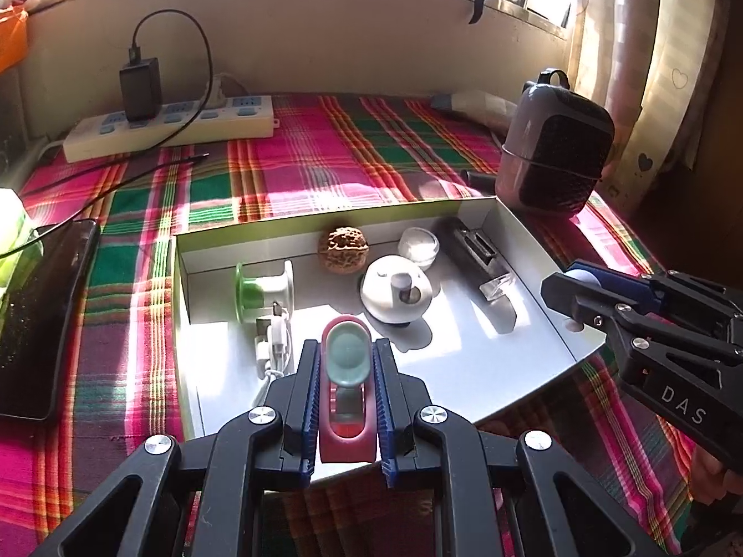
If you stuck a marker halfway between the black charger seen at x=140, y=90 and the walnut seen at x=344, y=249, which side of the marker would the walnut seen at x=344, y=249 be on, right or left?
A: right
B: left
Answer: A
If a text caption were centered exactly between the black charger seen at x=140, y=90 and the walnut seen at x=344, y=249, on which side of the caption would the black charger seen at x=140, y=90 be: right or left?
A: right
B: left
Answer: B
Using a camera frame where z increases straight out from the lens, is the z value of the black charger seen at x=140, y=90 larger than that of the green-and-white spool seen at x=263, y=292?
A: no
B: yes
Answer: B
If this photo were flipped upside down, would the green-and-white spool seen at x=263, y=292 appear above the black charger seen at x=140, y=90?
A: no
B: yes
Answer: B
